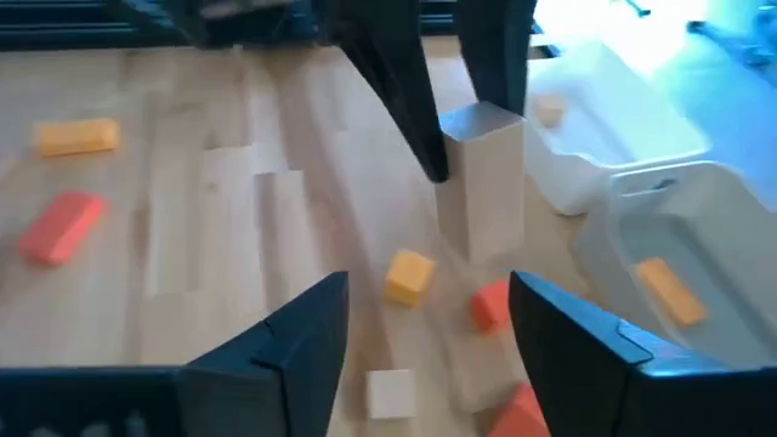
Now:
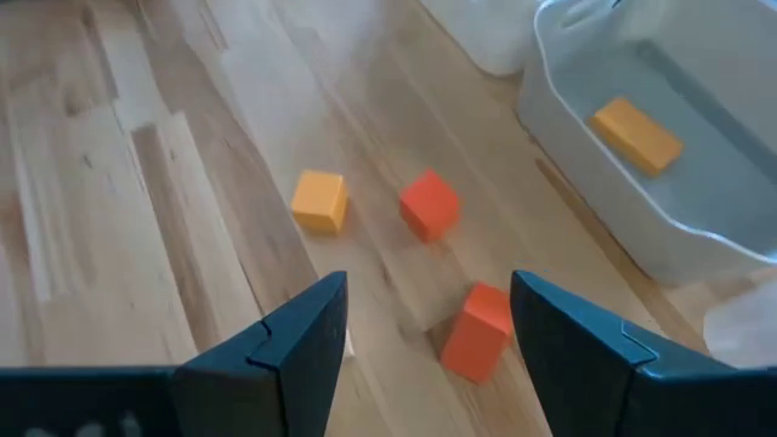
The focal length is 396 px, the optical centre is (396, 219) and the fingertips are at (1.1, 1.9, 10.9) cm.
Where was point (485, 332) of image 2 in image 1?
[529, 425]
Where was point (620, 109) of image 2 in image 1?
[657, 267]
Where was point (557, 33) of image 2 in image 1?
[618, 197]
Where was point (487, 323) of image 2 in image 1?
[531, 416]
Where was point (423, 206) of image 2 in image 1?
[494, 305]
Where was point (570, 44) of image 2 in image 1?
[623, 206]
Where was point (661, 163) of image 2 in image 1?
[688, 319]
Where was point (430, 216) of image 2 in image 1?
[499, 315]
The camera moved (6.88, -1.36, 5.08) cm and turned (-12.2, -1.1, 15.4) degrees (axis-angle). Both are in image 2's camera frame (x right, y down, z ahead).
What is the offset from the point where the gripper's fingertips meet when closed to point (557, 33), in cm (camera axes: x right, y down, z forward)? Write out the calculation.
In image 1: (618, 197)
Lens distortion: small
With the camera's turn undone = (618, 197) rotated by (12.2, 1.1, -15.4) degrees = (614, 46)
Parallax in x = 614 - 557 = 57 px
Pixels from centre = 614 - 396 = 218 px
Depth = (focal length * move right - pixels from centre * move ahead) / parallax = (396 * 6.88 - 218 * 5.08) / 57 = (2724.48 - 1107.44) / 57 = 1617.04 / 57 = 28.4 cm
Right of the camera: about 11.7 cm
Down from the camera: about -13.5 cm
Offset = (right, down, depth) - fingertips = (11.7, -13.5, 28.4) - (1.1, 1.9, 10.9) = (10.6, -15.4, 17.5) cm
Between the fingers? no
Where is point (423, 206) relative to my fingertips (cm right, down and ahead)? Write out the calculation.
In image 1: (494, 305)
Lens distortion: small
With the camera's turn undone = (494, 305) rotated by (12.2, 1.1, -15.4) degrees = (508, 191)
Parallax in x = 508 - 423 = 85 px
Pixels from centre = 508 - 396 = 112 px
Depth = (focal length * move right - pixels from centre * move ahead) / parallax = (396 * 6.88 - 112 * 5.08) / 85 = (2724.48 - 568.96) / 85 = 2155.52 / 85 = 25.4 cm
Right of the camera = (x - centre x) * depth / focal length = (423 - 396) * 25.4 / 396 = 1.7 cm
Down from the camera = (y - centre y) * depth / focal length = (206 - 219) * 25.4 / 396 = -0.8 cm
Offset = (right, down, depth) - fingertips = (1.7, -0.8, 25.4) - (1.1, 1.9, 10.9) = (0.6, -2.7, 14.5) cm
Between the fingers? no
